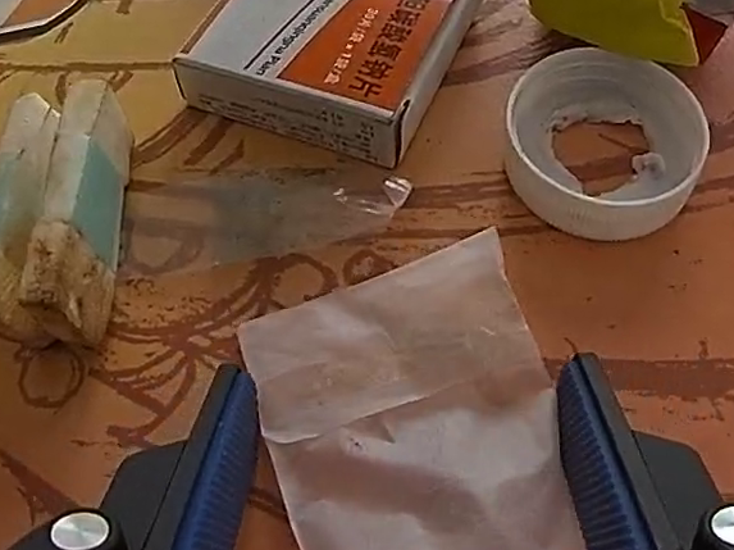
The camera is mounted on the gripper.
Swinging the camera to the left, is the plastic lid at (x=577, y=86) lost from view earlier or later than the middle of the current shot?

Earlier.

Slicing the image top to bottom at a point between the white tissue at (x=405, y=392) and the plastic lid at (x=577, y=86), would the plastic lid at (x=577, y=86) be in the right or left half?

Right.

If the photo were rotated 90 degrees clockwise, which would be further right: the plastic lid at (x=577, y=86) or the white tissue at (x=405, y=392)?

The plastic lid.

